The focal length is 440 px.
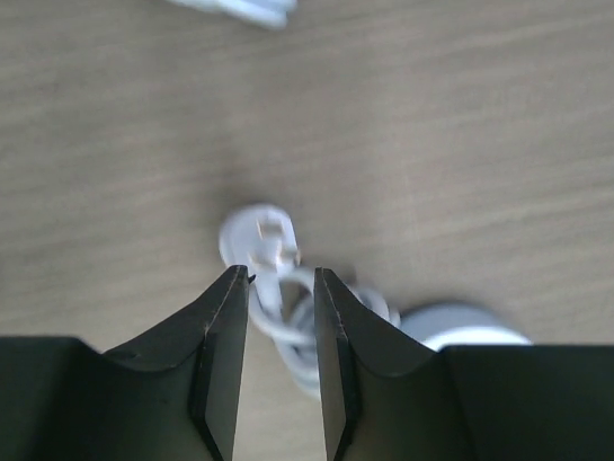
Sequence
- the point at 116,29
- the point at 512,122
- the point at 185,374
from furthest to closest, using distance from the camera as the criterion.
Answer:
the point at 512,122, the point at 116,29, the point at 185,374

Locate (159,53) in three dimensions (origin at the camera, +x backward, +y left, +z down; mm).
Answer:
(-210, 72, -86)

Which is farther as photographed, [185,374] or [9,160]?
[9,160]

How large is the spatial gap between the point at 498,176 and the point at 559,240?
5.0 cm

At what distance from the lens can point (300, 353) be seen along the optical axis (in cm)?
21.8

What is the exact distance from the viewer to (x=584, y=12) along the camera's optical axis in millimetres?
222

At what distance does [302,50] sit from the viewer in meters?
0.215

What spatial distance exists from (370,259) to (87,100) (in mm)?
164

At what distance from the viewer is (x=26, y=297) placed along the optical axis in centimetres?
22.5

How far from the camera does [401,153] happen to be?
0.744 ft

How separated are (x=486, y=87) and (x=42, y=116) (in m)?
0.222

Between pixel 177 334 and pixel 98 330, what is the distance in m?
0.170

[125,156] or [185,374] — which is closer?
[185,374]

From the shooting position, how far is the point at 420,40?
218 mm

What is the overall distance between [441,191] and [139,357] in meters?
0.191

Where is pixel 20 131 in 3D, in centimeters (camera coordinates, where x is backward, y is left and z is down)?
(-21.1, 14.2, -4.9)

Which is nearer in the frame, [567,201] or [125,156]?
[125,156]

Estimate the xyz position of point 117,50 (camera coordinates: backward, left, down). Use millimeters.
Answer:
(-208, 92, -88)

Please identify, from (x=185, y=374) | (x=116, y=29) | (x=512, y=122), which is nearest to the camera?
(x=185, y=374)

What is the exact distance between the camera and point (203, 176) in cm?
22.1

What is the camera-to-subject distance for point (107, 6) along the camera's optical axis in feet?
0.672

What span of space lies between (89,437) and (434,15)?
0.231m

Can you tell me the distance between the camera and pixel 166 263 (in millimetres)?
227
